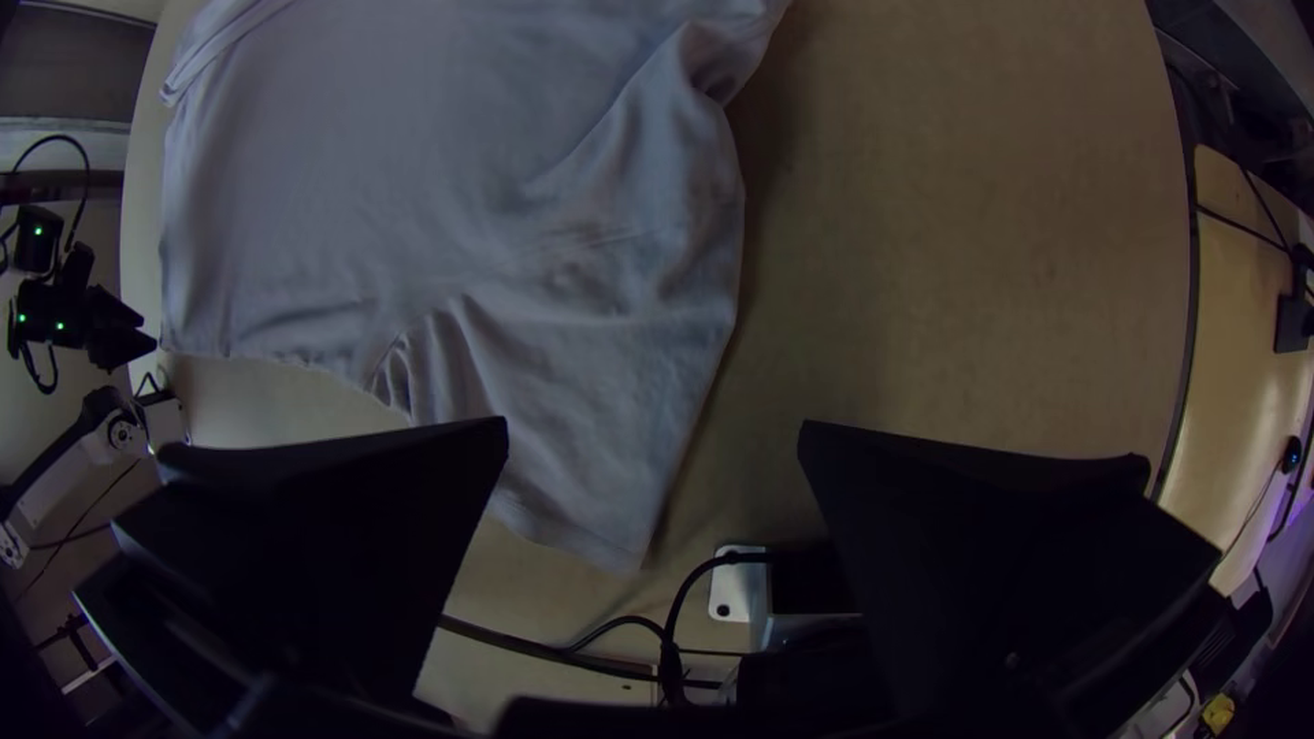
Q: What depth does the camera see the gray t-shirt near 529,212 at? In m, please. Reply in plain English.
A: In camera coordinates, the gray t-shirt near 529,212 has a depth of 0.207 meters.
